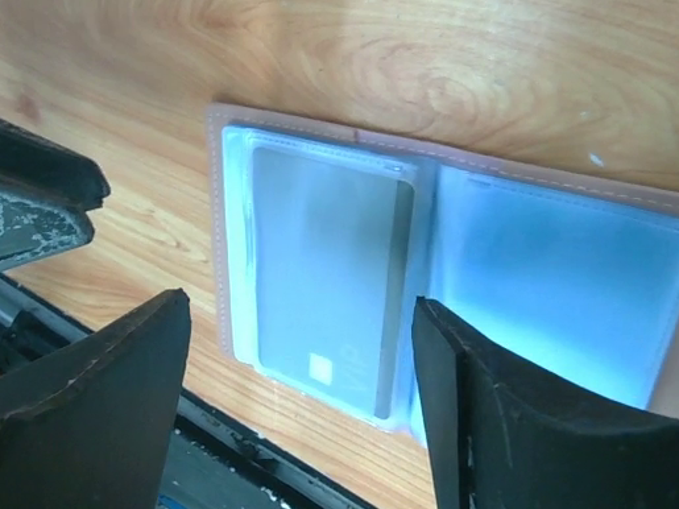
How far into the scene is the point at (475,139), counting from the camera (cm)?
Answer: That's 15 cm.
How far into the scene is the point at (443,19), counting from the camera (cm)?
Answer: That's 14 cm.
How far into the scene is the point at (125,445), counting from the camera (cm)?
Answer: That's 10 cm.
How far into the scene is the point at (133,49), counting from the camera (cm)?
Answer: That's 20 cm.
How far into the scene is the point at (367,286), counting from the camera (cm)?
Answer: That's 17 cm.
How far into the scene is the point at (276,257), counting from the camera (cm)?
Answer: That's 19 cm.
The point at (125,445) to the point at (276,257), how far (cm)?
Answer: It comes to 10 cm.
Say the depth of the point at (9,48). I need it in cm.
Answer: That's 24 cm.
